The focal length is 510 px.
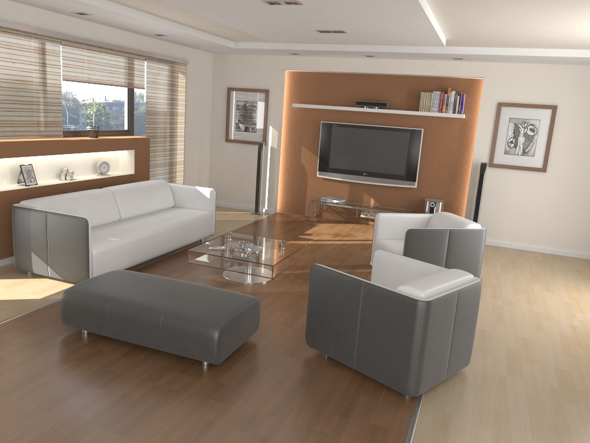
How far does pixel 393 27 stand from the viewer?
4823 mm

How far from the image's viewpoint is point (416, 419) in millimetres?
2924

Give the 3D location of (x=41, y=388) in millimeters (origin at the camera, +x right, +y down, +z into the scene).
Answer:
(-1474, 969, 2968)

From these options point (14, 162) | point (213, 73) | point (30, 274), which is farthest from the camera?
point (213, 73)

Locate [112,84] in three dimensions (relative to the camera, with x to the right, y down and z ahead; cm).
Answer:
(-223, -167, 624)

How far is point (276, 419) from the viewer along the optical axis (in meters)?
2.83

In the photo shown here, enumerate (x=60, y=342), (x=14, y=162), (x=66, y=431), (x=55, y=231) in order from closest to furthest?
(x=66, y=431) < (x=60, y=342) < (x=55, y=231) < (x=14, y=162)

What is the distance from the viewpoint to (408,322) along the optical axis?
118 inches

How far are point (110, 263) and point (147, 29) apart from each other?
9.82ft

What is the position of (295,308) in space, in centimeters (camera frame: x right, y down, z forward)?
(0, 76, 446)

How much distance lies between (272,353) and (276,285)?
4.78ft

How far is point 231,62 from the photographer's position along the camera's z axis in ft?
27.2

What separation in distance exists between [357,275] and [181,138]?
381cm

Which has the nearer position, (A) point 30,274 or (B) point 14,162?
(A) point 30,274

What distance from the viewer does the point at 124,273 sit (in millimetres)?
4014

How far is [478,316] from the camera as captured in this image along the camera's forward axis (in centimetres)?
455

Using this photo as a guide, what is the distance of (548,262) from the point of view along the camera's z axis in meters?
6.61

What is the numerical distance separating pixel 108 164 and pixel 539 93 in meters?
5.70

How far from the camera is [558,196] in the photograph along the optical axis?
22.7 ft

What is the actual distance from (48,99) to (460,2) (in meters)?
4.16

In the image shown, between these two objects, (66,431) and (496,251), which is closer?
(66,431)

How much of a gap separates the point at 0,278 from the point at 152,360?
2211 millimetres
